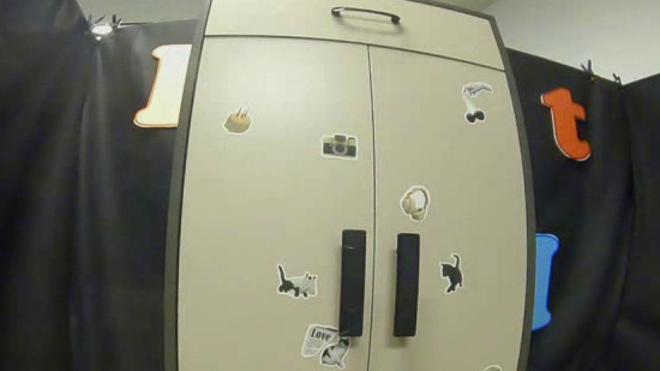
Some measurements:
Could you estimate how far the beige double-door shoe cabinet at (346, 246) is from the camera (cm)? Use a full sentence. The z-distance from the camera to the beige double-door shoe cabinet at (346, 246) is 45.3 centimetres.
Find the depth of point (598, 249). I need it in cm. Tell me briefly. The depth of point (598, 249) is 85.2 centimetres.
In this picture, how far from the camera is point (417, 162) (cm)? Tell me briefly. The camera is separated from point (417, 162) by 53.3 centimetres.
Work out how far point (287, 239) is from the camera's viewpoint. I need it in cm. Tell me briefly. Point (287, 239) lies at roughly 47.5 centimetres from the camera.
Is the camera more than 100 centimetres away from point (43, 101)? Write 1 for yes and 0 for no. 0
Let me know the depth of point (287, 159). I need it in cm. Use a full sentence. In this image, the depth of point (287, 159) is roughly 50.3 centimetres.
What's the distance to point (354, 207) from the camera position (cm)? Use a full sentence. Seen from the camera, point (354, 207) lies at a depth of 50.1 centimetres.
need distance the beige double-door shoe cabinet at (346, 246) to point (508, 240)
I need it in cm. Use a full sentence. Point (508, 240) lies at a distance from the beige double-door shoe cabinet at (346, 246) of about 26.1 centimetres.
